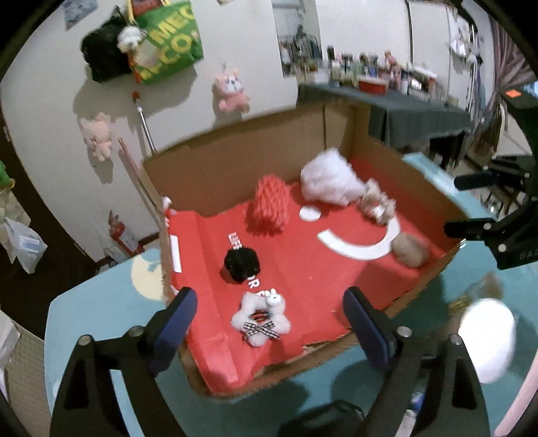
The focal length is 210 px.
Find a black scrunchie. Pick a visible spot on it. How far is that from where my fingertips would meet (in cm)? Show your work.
Where the fingertips would meet: pixel (269, 287), depth ≈ 13.1 cm
Black scrunchie: pixel (242, 266), depth ≈ 22.5 cm
Forward = object depth - fingertip depth = 22.5 - 13.1 = 9.4 cm
Right of the fingertips ≈ -3.0 cm
Down from the fingertips ≈ 0.1 cm
Total distance = √(forward² + right² + down²) = √(9.4² + (-3.0)² + 0.1²) = 9.9 cm
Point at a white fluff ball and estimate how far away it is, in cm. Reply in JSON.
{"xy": [328, 182], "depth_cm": 27.3}
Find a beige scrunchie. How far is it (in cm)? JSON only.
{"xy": [377, 202], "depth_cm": 26.3}
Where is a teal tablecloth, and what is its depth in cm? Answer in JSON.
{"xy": [101, 313], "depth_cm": 23.0}
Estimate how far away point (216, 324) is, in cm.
19.3
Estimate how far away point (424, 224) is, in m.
0.243
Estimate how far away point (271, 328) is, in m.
0.186
